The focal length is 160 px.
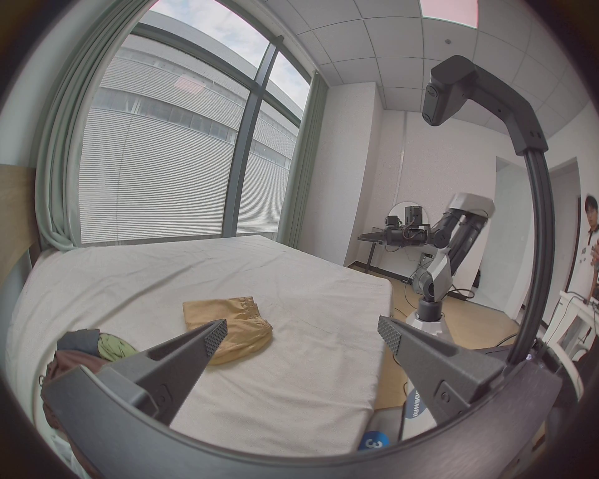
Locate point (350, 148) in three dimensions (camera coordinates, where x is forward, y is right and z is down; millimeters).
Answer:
(1986, 714, -1262)

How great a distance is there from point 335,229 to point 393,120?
237.2cm

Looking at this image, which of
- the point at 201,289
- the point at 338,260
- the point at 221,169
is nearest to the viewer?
the point at 201,289

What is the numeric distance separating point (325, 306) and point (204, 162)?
4.833ft

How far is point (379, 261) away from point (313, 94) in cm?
279.3

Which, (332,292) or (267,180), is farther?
(267,180)

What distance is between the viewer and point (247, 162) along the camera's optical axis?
1.485 m

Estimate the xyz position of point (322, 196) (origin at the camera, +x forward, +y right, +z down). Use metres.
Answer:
(2.211, 0.333, -0.601)

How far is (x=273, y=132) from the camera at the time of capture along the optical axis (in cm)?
170.0

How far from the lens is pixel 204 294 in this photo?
580 mm

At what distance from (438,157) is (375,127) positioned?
1234mm

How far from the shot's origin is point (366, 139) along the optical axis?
74.21 inches

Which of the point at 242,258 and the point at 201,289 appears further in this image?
the point at 242,258

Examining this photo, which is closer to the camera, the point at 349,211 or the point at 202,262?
the point at 202,262

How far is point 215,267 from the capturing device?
833 millimetres

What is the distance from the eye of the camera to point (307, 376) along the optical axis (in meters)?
0.344

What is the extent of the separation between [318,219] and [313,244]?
357 millimetres

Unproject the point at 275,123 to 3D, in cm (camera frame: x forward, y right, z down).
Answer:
(168.9, -28.1, -141.9)

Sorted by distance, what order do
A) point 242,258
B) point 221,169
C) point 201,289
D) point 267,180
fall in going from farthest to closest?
point 267,180 → point 221,169 → point 242,258 → point 201,289

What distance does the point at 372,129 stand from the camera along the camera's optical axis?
6.266 ft

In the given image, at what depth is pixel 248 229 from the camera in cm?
178.8

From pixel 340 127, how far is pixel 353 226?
4.826 ft

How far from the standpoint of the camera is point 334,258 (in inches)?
86.62
